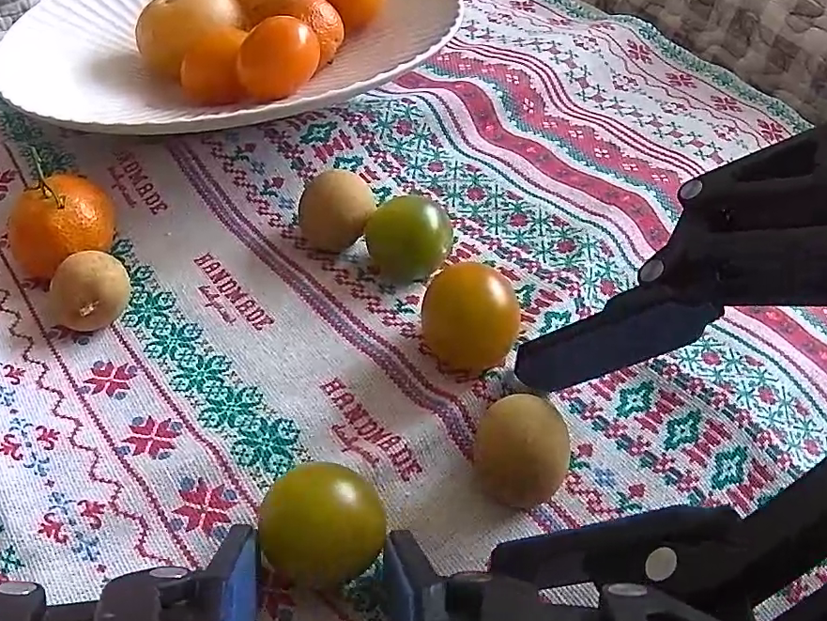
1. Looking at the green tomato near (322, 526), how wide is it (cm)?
2.8 cm
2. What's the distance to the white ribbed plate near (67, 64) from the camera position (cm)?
28.5 cm
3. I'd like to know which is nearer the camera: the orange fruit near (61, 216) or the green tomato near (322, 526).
the green tomato
